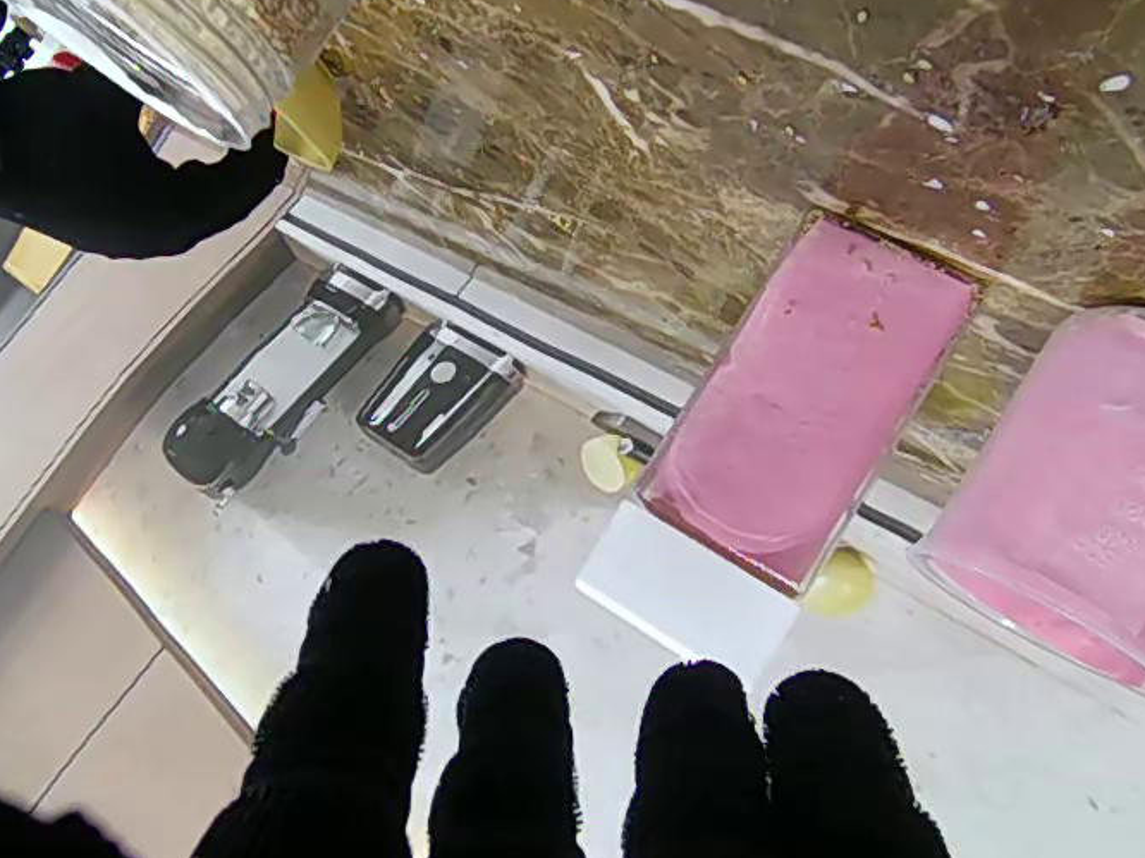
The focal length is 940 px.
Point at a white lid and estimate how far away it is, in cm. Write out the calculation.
Position in the image: (686, 587)
Endpoints: (599, 543), (775, 651)
Span in pixels = sqrt((775 - 599)^2 + (651 - 543)^2) = 206 px
Real span ≈ 5.6 cm
Distance from the camera = focal length * real span / span in pixels = 940 * 5.6 / 206 = 25.6 cm
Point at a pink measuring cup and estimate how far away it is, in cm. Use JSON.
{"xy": [1109, 484], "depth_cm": 21.4}
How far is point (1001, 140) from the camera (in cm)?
20.4
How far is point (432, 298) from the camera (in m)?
0.735
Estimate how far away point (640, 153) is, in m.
0.320
